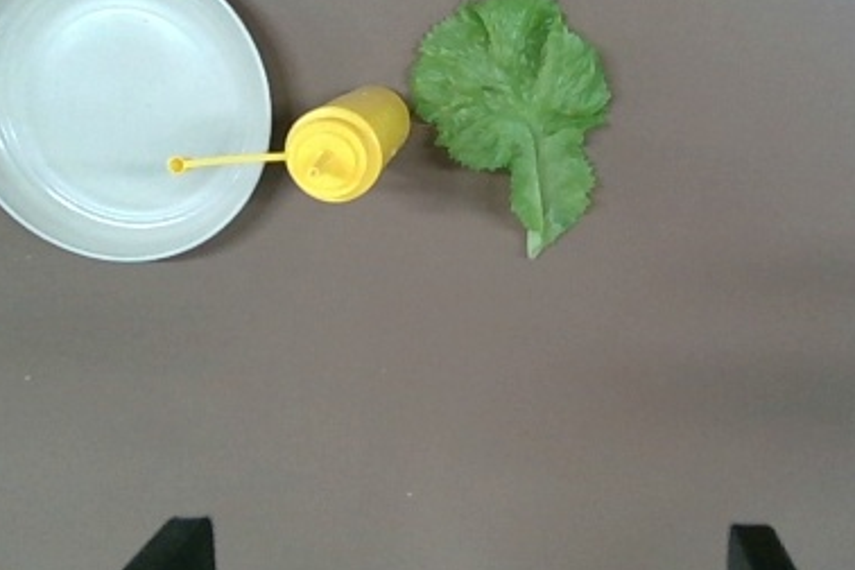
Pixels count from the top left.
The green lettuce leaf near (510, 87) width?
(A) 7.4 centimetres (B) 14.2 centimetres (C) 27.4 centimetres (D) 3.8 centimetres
B
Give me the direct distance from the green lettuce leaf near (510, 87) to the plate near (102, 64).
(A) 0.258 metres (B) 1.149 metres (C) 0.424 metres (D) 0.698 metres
A
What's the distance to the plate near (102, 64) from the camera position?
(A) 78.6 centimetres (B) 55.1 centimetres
B
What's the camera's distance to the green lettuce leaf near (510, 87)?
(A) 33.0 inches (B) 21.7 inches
B
